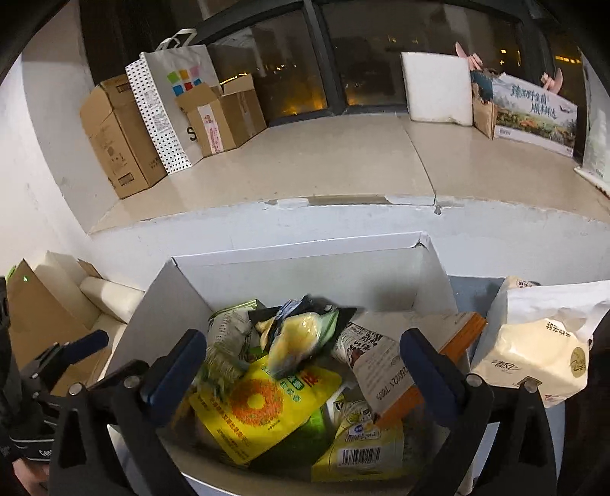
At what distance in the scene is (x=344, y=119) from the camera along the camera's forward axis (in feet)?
1.796

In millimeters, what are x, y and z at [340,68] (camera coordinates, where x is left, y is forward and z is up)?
(-123, 523, 597)

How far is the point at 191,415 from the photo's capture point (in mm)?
178

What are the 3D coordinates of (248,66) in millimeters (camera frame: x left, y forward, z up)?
(176, 570, 669)

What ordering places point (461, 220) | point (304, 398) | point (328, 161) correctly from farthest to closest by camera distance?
point (328, 161) → point (461, 220) → point (304, 398)

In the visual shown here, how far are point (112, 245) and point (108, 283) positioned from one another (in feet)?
1.167

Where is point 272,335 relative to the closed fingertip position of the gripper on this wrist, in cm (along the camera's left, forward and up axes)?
(2.8, 9.3, -3.3)

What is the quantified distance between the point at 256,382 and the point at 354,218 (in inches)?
7.77

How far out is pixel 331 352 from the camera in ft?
0.679

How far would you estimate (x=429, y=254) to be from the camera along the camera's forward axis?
181mm

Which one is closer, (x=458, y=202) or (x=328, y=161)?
(x=458, y=202)

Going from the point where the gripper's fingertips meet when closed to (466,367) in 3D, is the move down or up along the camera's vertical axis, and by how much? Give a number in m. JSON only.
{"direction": "down", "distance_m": 0.022}

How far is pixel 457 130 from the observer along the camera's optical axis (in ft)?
1.179

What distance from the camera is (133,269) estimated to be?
553 mm

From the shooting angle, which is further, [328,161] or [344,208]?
[328,161]

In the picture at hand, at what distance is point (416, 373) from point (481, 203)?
209mm

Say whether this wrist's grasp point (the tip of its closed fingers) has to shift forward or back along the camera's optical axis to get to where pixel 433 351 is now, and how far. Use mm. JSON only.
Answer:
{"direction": "back", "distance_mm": 48}

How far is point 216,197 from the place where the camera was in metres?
0.333

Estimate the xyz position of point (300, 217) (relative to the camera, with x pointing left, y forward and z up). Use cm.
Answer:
(-0.1, 27.4, 5.5)

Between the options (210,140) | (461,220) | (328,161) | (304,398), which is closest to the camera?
(304,398)

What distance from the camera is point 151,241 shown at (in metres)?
0.413

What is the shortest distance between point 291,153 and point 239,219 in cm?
18.8

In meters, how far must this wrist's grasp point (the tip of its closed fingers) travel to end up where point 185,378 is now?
0.070

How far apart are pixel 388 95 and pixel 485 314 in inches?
26.22

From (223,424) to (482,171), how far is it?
416mm

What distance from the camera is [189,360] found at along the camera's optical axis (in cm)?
8.5
